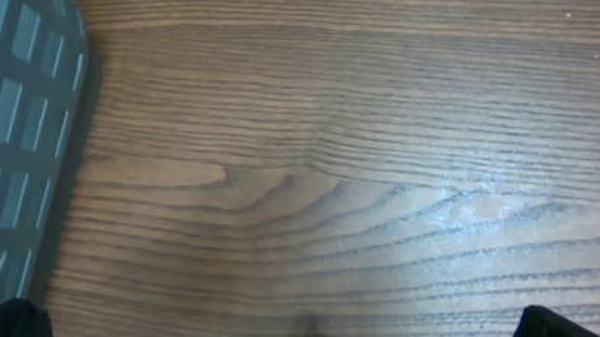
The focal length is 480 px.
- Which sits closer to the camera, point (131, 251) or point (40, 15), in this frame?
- Point (40, 15)
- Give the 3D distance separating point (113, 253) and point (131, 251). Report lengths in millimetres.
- About 11mm
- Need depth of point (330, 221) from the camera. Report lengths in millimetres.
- About 272mm
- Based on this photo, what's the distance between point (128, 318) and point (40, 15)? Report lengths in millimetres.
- About 168mm
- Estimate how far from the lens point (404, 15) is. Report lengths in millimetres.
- About 287mm
